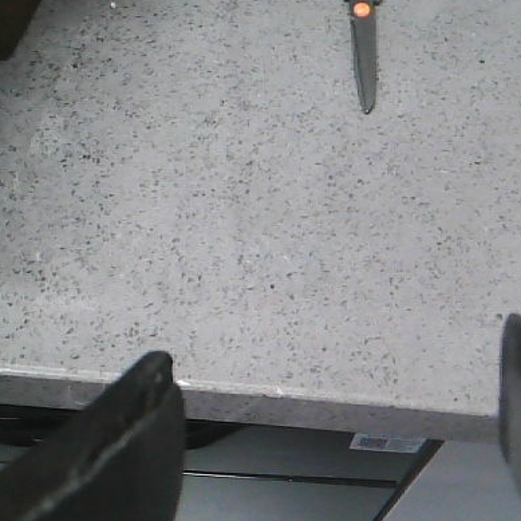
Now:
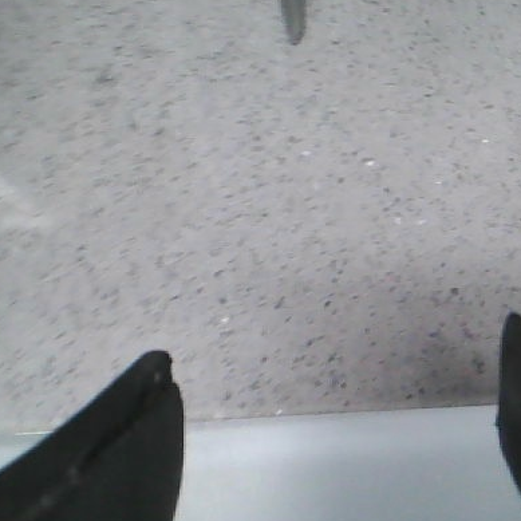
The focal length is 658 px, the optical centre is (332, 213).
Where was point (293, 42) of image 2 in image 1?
[366, 112]
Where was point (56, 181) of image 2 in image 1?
[160, 188]
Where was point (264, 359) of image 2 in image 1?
[324, 349]
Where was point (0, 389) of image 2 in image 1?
[86, 345]
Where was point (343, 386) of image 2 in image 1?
[395, 381]
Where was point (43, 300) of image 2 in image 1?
[135, 278]
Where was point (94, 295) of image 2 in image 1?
[179, 279]
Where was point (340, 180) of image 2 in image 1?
[400, 216]
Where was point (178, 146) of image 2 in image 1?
[264, 175]
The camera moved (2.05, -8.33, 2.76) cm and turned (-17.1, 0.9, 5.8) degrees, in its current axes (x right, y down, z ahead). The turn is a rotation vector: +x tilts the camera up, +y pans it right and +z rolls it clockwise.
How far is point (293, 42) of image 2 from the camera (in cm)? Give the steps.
In image 1: (366, 112)
Lens distortion: small
With the camera's turn undone = (366, 112) rotated by (17.1, -0.9, -5.8) degrees = (336, -108)
Disparity in y = -108 − 42 = -150 px
Pixels from centre = -108 − 213 = -321 px
Depth = (focal length × move down − pixels from centre × move ahead) / disparity = (658 × (-8.33) − (-321) × 2.76) / (-150) = (-5481.14 − (-885.96)) / (-150) = -4595.18 / (-150) = 30.6 cm
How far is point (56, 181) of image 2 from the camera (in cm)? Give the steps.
In image 1: (160, 188)
Lens distortion: small
With the camera's turn undone = (160, 188) rotated by (17.1, -0.9, -5.8) degrees = (127, 2)
Disparity in y = 2 − 181 = -179 px
Pixels from centre = 2 − 213 = -211 px
Depth = (focal length × move down − pixels from centre × move ahead) / disparity = (658 × (-8.33) − (-211) × 2.76) / (-179) = (-5481.14 − (-582.36)) / (-179) = -4898.78 / (-179) = 27.4 cm
